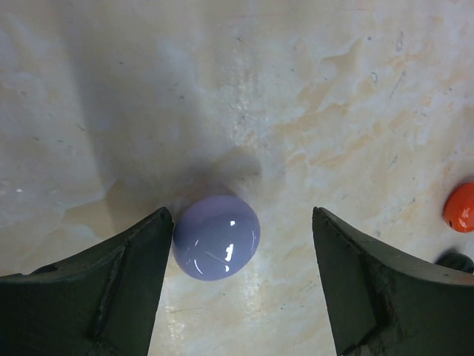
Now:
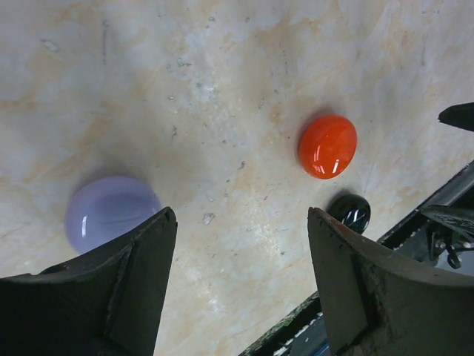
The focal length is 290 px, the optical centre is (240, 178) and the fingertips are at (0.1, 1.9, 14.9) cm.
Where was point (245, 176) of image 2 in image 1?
[410, 210]
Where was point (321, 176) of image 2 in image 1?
[459, 229]
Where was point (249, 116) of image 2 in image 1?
[434, 164]
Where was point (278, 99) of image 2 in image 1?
[454, 158]
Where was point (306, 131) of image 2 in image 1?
[459, 190]
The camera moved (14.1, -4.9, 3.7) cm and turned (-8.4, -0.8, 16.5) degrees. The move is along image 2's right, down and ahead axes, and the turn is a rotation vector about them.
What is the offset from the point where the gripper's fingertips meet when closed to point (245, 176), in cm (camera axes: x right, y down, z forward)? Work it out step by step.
In image 1: (410, 210)
Lens distortion: small
Without the rotation = (410, 210) rotated by (8.4, 0.8, -16.5) degrees = (413, 117)
Parallax in x = 413 - 245 = 168 px
Pixels from centre = 413 - 240 = 173 px
Depth = (focal length * move right - pixels from centre * move ahead) / parallax = (290 * 14.1 - 173 * 3.7) / 168 = (4089 - 640.1) / 168 = 3448.9 / 168 = 20.5 cm
Right of the camera = (x - centre x) * depth / focal length = (245 - 240) * 20.5 / 290 = 0.4 cm
Down from the camera = (y - centre y) * depth / focal length = (176 - 178) * 20.5 / 290 = -0.1 cm
Offset = (right, down, depth) - fingertips = (0.4, -0.1, 20.5) - (0.1, 1.9, 14.9) = (0.3, -2.0, 5.6) cm
Between the fingers? no
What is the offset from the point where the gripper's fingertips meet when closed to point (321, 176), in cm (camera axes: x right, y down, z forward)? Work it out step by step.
In image 1: (459, 229)
Lens distortion: small
Without the rotation = (459, 229) rotated by (8.4, 0.8, -16.5) degrees = (465, 122)
Parallax in x = 465 - 321 = 144 px
Pixels from centre = 465 - 240 = 225 px
Depth = (focal length * move right - pixels from centre * move ahead) / parallax = (290 * 14.1 - 225 * 3.7) / 144 = (4089 - 832.5) / 144 = 3256.5 / 144 = 22.6 cm
Right of the camera = (x - centre x) * depth / focal length = (321 - 240) * 22.6 / 290 = 6.3 cm
Down from the camera = (y - centre y) * depth / focal length = (176 - 178) * 22.6 / 290 = -0.2 cm
Offset = (right, down, depth) - fingertips = (6.3, -0.2, 22.6) - (0.1, 1.9, 14.9) = (6.2, -2.1, 7.7) cm
Between the fingers? no
